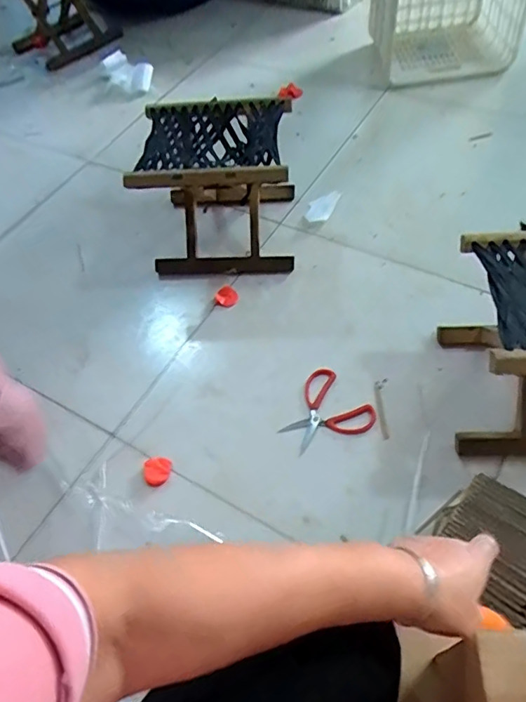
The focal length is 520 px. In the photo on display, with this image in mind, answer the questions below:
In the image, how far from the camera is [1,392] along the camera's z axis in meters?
0.829

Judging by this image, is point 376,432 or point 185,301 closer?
point 376,432

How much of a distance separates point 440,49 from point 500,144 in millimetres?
518

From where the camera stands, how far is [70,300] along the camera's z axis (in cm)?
127.1

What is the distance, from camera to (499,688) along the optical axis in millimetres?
322

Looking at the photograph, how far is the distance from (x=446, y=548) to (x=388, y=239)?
0.883m

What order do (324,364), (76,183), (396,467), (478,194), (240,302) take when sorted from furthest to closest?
(76,183) → (478,194) → (240,302) → (324,364) → (396,467)

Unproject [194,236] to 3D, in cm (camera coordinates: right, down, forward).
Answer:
(-15.0, -25.2, 114.9)

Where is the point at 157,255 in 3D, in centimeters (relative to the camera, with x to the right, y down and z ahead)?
(-23.1, -20.8, 114.5)

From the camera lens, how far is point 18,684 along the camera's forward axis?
0.210 metres

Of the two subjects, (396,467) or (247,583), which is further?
(396,467)

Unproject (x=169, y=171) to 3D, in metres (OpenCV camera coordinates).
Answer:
(-0.177, -0.339, 0.988)

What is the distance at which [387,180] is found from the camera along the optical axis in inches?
50.40

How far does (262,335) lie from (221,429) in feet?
0.706

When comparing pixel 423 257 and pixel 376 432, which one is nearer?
pixel 376 432

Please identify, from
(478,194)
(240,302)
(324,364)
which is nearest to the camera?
(324,364)

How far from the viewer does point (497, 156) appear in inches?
52.28

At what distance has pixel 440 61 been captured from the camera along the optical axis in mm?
1638

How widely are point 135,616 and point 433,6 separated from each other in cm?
198.1

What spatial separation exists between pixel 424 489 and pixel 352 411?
0.581 feet

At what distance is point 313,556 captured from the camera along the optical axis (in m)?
0.337

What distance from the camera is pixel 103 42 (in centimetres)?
188.0

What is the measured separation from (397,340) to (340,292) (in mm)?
168
